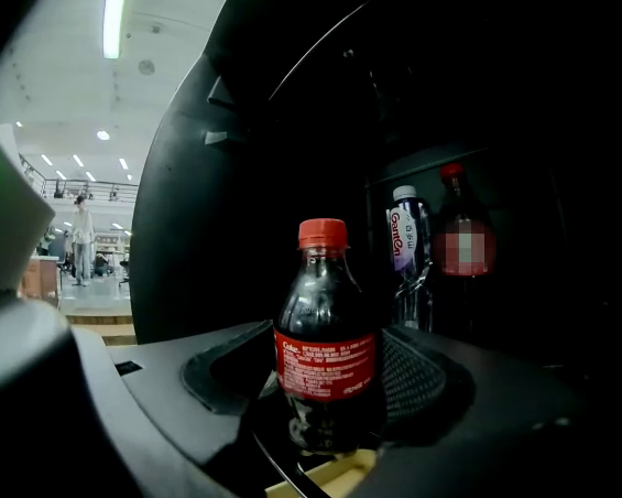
Give a pixel on a dark soda bottle, and its distance along the optical axis in centimetres.
column 326, row 355, 7.0 centimetres
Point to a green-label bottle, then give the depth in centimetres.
I can't tell, because I don't see any green-label bottle.
